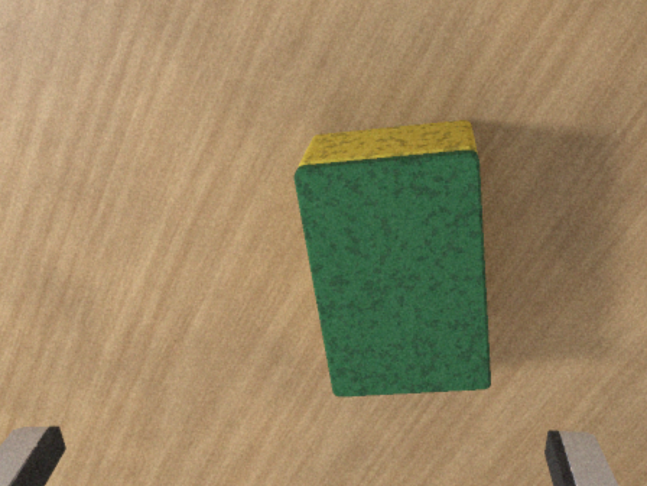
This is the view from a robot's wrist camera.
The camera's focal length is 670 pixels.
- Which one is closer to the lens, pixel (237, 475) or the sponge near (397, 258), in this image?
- The sponge near (397, 258).
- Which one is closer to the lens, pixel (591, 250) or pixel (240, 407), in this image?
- Pixel (591, 250).
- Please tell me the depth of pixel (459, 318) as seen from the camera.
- 22.1 centimetres.
